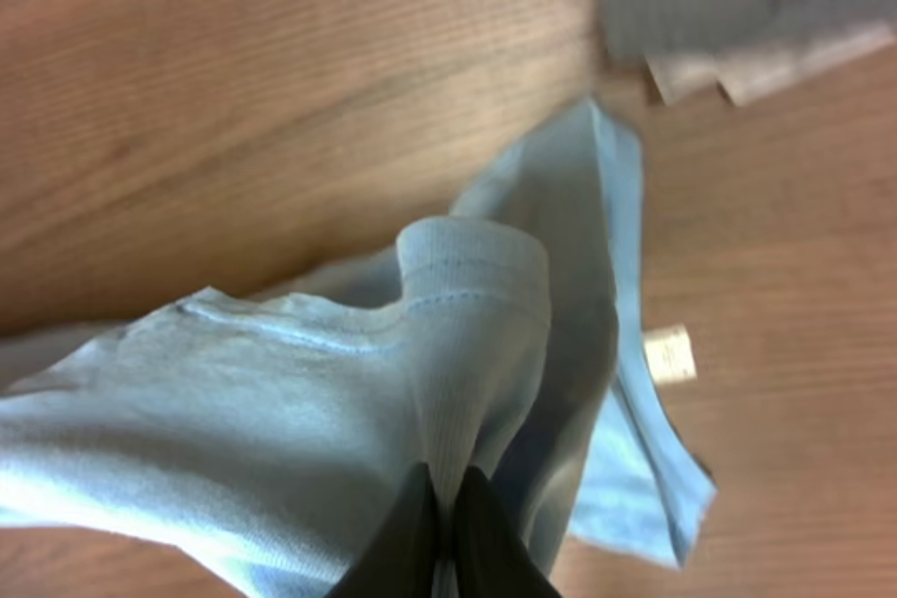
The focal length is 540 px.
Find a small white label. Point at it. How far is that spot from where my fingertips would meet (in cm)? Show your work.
Where the fingertips would meet: pixel (442, 495), depth ≈ 9.5 cm
Small white label: pixel (668, 346), depth ≈ 28.4 cm
Ahead = object depth − fingertip depth = 28.4 − 9.5 = 18.9 cm
Right of the fingertips ≈ 11.9 cm
Down from the fingertips ≈ -0.9 cm
Distance = √(ahead² + right² + down²) = √(18.9² + 11.9² + (-0.9)²) = 22.4 cm
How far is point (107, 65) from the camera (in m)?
0.294
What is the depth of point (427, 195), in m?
0.283
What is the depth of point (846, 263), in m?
0.254
